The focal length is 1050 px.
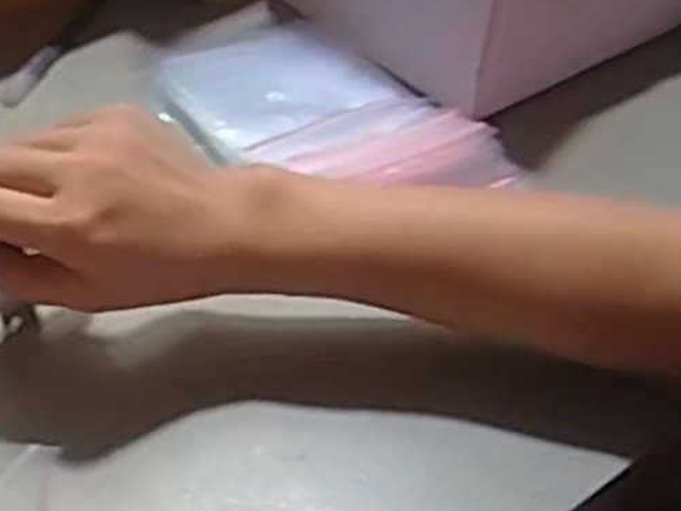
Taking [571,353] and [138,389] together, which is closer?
[571,353]

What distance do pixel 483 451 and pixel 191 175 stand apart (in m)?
0.177

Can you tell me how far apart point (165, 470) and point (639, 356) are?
0.711ft

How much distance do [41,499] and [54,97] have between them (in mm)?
289

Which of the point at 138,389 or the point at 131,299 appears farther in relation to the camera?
the point at 138,389

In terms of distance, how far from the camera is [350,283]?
0.476 m

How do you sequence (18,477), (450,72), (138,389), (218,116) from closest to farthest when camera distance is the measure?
(18,477), (138,389), (218,116), (450,72)

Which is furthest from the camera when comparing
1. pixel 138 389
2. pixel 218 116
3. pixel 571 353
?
pixel 218 116

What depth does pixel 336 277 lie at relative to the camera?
1.552 feet

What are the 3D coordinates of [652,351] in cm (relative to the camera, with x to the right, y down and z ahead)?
(13.9, 4.3, 47.1)

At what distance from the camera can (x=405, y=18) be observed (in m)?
0.694

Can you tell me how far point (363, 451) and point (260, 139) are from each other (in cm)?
22.6

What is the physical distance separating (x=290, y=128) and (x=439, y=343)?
186 mm

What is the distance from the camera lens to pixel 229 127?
2.059 ft

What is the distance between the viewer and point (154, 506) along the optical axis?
43.4 centimetres

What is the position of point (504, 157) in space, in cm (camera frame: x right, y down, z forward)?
(9.2, -5.4, 60.8)

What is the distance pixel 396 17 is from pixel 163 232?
31.9 cm

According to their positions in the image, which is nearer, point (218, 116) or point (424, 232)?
point (424, 232)

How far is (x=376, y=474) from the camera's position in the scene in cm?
45.3

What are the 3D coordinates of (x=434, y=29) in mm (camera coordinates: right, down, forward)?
(58, -140, 681)

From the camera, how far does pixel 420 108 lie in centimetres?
63.1

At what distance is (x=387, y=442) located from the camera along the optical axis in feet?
1.531

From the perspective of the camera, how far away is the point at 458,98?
72.0 cm
